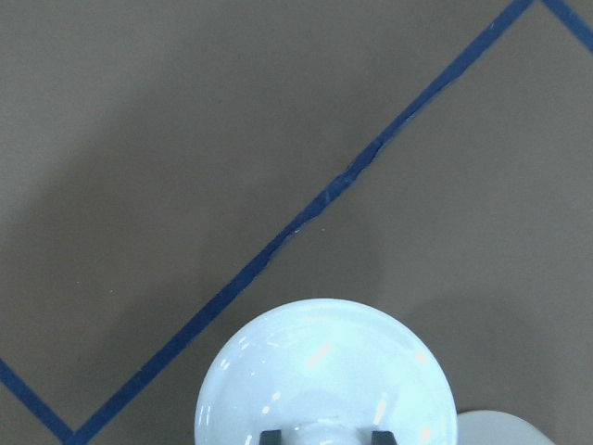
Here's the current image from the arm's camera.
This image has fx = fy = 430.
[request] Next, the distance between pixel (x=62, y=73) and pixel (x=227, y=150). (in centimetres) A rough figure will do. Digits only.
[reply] 11
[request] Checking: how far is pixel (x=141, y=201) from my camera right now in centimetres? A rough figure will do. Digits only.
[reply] 26
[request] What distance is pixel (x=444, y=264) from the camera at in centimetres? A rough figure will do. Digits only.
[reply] 26
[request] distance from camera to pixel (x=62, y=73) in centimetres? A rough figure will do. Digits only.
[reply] 26
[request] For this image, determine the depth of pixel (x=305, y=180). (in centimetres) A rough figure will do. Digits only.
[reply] 26
